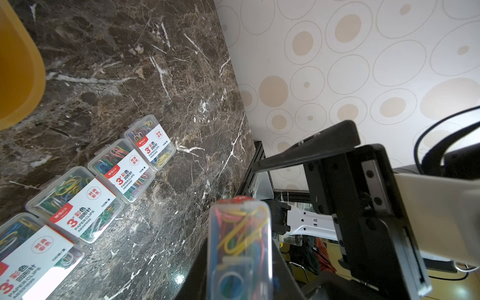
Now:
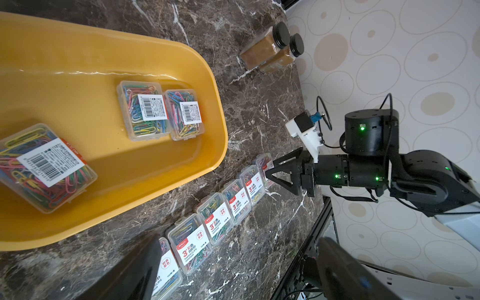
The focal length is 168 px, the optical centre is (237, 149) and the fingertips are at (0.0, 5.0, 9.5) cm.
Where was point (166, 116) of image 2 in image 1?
out of view
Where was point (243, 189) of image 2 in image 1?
[135, 152]
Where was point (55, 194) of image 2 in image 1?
out of view
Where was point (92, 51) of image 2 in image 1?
out of view
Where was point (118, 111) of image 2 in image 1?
out of view
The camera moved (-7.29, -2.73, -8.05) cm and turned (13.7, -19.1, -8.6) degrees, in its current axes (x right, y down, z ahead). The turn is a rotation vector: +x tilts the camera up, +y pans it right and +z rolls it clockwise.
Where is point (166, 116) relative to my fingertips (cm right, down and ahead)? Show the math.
Match in image 1: out of view, so can't triangulate
Estimated depth ≈ 23.8 cm
Right of the camera ≈ -10.1 cm
Down from the camera ≈ -4.5 cm
From the fingertips = (right, down, depth) − fingertips = (-10.1, -4.5, 23.8) − (0.0, 5.0, 9.5) = (-10.1, -9.5, 14.3) cm
Between the fingers? no
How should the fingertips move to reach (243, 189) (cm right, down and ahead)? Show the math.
Match in image 1: (135, 152)
Lens distortion: small
Corrected for the turn = (135, 152) rotated by (-13.7, 19.1, 8.6) degrees = (197, 180)
Parallax in x = 197 − 243 = -46 px
Pixels from centre = 197 − 237 = -40 px
Depth = (focal length × move right − pixels from centre × move ahead) / parallax = (168 × (-7.29) − (-40) × (-8.05)) / (-46) = (-1224.72 − 322) / (-46) = -1546.72 / (-46) = 33.6 cm
Right of the camera ≈ 1.2 cm
Down from the camera ≈ 7.4 cm
From the fingertips = (right, down, depth) − fingertips = (1.2, 7.4, 33.6) − (0.0, 5.0, 9.5) = (1.2, 2.4, 24.1) cm
Between the fingers? no
